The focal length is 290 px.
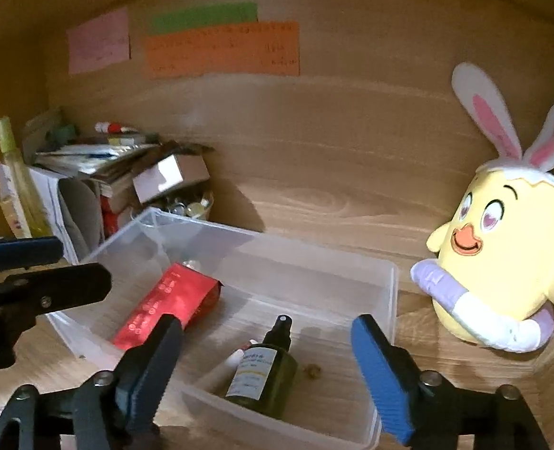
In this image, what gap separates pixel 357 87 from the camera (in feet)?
0.942

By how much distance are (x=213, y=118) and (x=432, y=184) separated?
280 millimetres

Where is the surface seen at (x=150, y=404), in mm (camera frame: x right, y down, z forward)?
(-36, 50, 66)

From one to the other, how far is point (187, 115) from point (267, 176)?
0.447 feet

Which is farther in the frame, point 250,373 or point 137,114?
point 137,114

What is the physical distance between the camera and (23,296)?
0.079m

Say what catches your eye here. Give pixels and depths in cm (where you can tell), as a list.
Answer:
- wooden desk [417,334]: 25.8 cm
- dark spray bottle [266,373]: 17.9 cm
- clear bin [384,292]

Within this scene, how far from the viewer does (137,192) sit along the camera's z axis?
1.113 ft

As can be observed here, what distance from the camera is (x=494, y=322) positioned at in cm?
17.0

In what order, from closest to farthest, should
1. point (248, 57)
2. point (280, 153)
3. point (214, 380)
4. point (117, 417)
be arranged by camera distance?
point (117, 417) → point (214, 380) → point (248, 57) → point (280, 153)

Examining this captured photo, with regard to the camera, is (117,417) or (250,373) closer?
(117,417)

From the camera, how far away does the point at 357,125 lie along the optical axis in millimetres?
309

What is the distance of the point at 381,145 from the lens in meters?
0.311

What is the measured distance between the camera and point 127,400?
0.193ft

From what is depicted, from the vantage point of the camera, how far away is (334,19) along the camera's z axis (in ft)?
0.837

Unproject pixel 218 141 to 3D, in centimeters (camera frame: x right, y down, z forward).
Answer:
(-7.5, -10.9, 36.6)

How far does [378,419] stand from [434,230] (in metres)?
0.278

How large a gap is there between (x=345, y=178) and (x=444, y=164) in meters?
0.124
